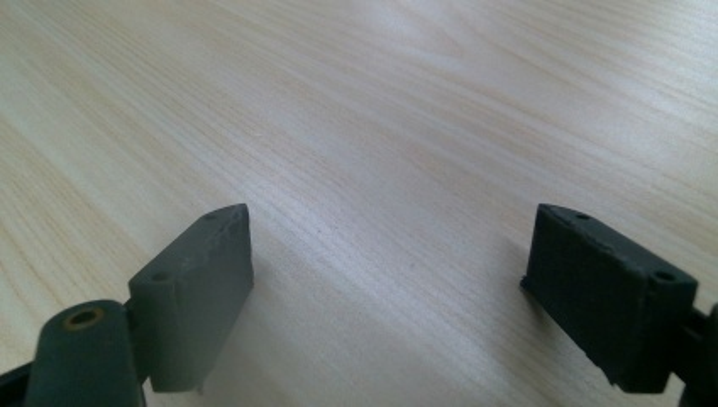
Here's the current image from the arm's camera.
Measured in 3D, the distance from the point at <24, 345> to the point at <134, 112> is 8cm.
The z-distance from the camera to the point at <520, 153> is 12cm.
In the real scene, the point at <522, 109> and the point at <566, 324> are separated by 9cm, point to point.
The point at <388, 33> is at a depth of 15cm.
